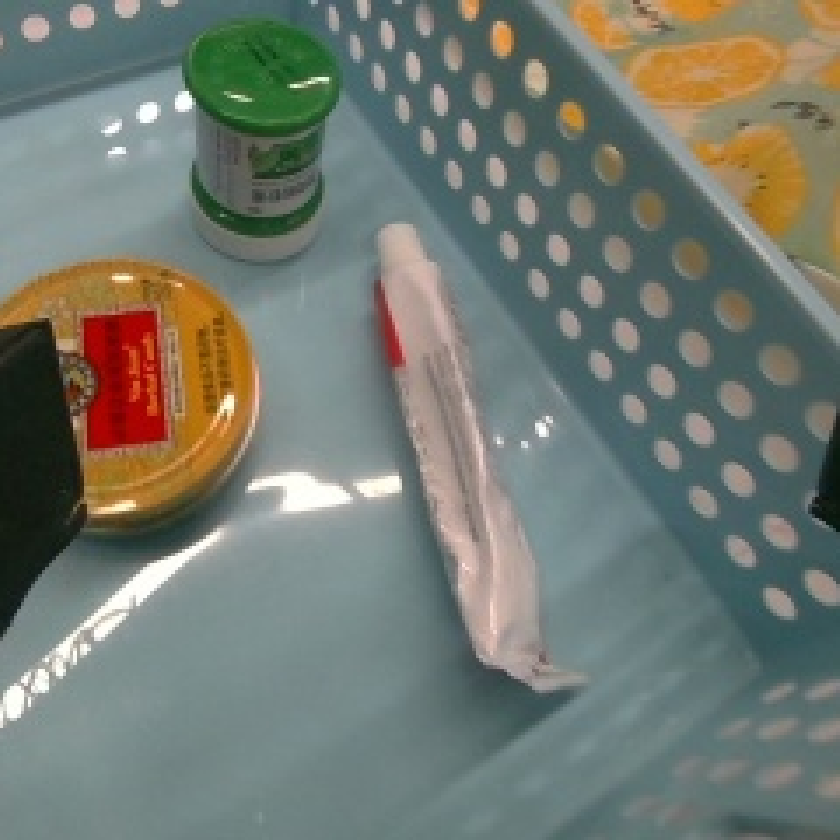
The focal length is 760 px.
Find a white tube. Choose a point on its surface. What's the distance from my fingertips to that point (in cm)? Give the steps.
Where the fingertips would meet: pixel (432, 387), depth ≈ 10.8 cm
White tube: pixel (453, 449), depth ≈ 19.2 cm
Ahead = object depth - fingertip depth = 19.2 - 10.8 = 8.4 cm
Right of the fingertips ≈ 0.9 cm
Down from the fingertips ≈ 1.2 cm
Total distance = √(ahead² + right² + down²) = √(8.4² + 0.9² + 1.2²) = 8.5 cm
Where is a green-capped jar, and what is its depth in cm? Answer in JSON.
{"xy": [260, 134], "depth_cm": 18.6}
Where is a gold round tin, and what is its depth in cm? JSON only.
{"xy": [152, 386], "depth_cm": 18.3}
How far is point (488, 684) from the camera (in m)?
0.19
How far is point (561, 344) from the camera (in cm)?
21.7
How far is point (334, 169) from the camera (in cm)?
25.0
